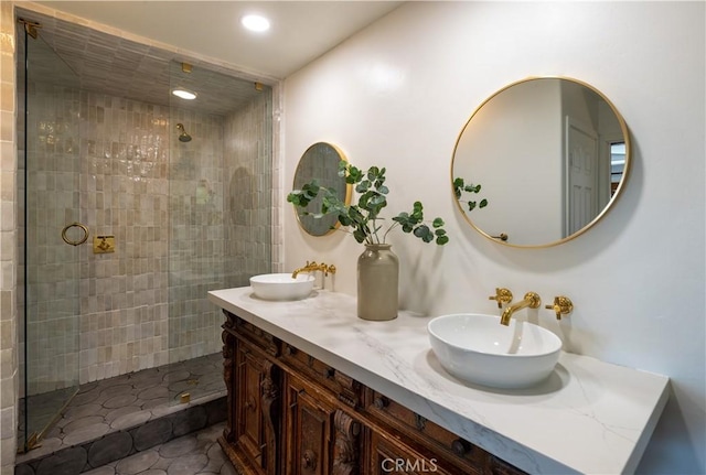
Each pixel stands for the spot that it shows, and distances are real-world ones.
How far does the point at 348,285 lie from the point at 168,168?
1.97 m

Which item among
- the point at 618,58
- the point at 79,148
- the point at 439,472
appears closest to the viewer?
the point at 439,472

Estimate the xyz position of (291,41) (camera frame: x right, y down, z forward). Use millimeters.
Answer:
(-341, -1093, 1855)

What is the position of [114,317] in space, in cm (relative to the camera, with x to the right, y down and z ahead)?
(-186, 63, 259)

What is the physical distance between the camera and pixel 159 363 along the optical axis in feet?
8.99

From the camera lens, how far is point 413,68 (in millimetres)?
1479

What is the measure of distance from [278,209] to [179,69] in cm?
107

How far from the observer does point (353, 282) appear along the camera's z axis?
5.99 feet

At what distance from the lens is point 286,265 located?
234 centimetres

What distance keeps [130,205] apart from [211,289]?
3.04ft

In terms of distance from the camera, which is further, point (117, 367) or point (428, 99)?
point (117, 367)

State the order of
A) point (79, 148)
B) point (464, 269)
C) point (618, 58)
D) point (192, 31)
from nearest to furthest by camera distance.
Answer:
point (618, 58) < point (464, 269) < point (192, 31) < point (79, 148)

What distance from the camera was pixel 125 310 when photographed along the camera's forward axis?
2.63m

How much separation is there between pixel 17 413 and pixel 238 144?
79.6 inches

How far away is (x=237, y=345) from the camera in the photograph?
174 centimetres

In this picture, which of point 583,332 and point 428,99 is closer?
point 583,332

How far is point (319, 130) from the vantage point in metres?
2.04

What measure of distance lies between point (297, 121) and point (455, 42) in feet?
3.92

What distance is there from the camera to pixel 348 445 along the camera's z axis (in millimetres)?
989

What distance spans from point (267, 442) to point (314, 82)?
1.96 meters

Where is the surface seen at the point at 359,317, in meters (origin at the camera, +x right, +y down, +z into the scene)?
(0.03, 0.34, 1.39)

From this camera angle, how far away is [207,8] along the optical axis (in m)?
1.57

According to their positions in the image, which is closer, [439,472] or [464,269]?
[439,472]
